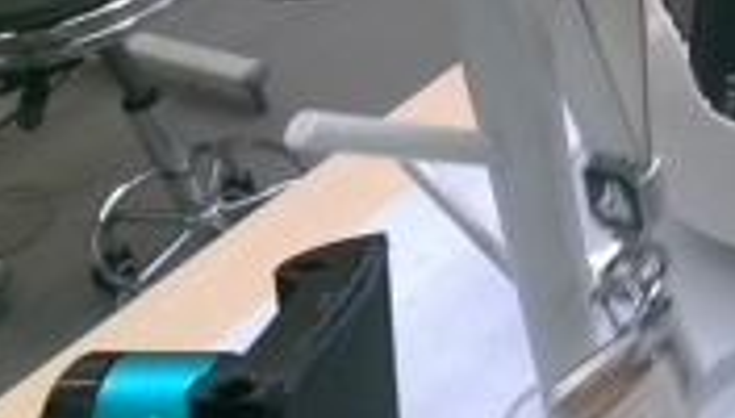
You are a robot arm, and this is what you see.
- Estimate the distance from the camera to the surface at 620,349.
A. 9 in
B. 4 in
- A.
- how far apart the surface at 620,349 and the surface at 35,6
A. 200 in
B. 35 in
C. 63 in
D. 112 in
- B.
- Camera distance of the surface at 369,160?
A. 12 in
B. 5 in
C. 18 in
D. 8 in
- C.
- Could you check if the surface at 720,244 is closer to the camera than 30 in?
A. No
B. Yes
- B.
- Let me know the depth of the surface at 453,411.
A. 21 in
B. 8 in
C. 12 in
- C.
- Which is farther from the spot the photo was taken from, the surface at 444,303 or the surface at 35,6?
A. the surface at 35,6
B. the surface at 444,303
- A.
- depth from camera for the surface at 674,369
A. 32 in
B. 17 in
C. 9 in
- C.
